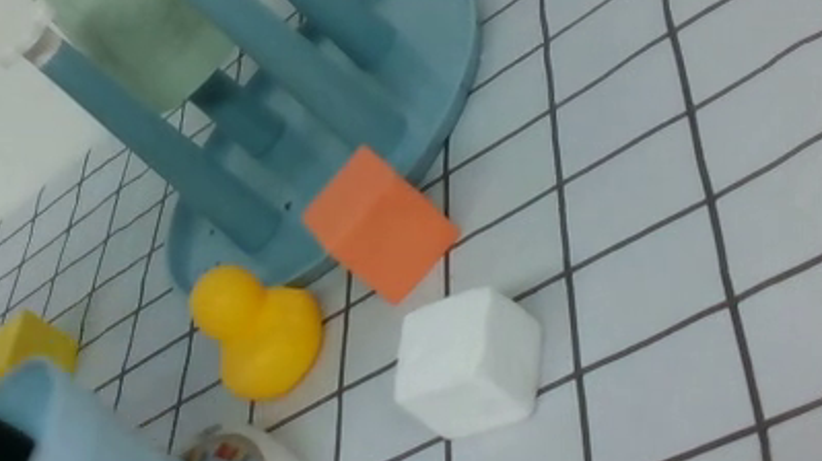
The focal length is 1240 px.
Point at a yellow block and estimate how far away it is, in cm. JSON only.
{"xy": [25, 336], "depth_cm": 55.0}
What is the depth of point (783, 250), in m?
0.302
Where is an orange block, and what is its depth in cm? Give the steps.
Location: (369, 217)
Endpoints: (330, 183), (429, 270)
Apparent size = √((429 − 330)² + (270 − 183)²) = 132 px
True size ≈ 4.2 cm
Distance from the camera = focal length × true size / apparent size = 1240 × 4.2 / 132 = 39.5 cm
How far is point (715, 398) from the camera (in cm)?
29.2
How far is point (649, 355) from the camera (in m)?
0.313
